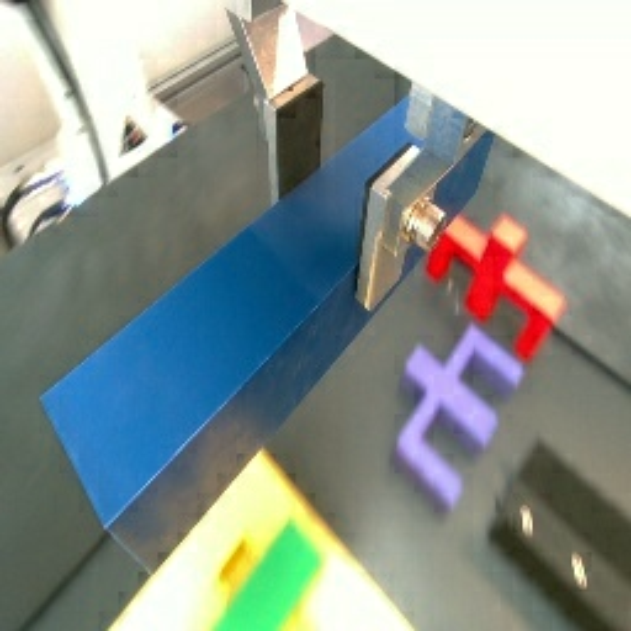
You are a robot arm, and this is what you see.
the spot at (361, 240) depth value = 14.0 cm
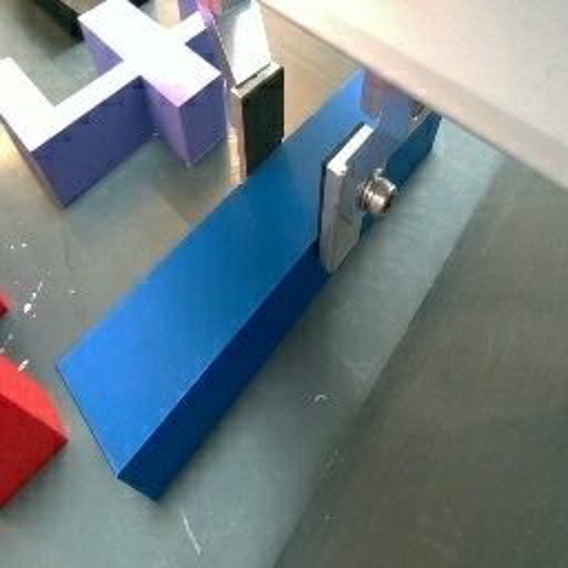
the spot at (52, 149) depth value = 16.9 cm
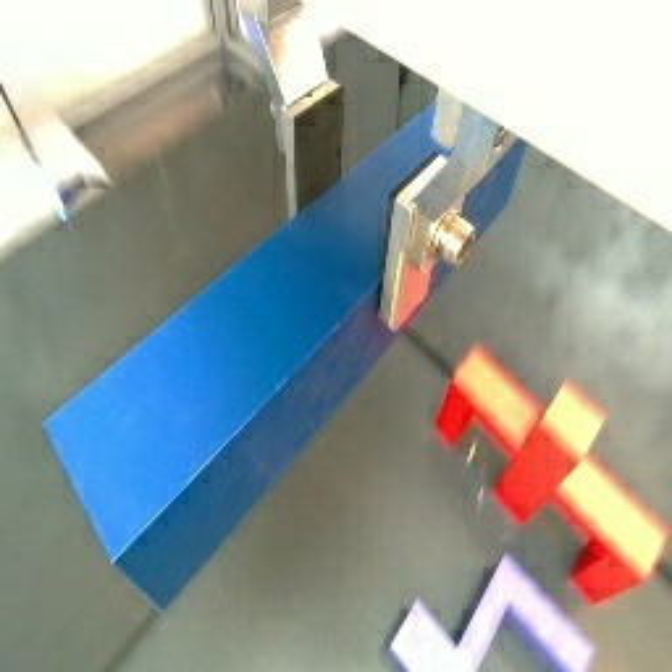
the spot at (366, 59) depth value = 45.7 cm
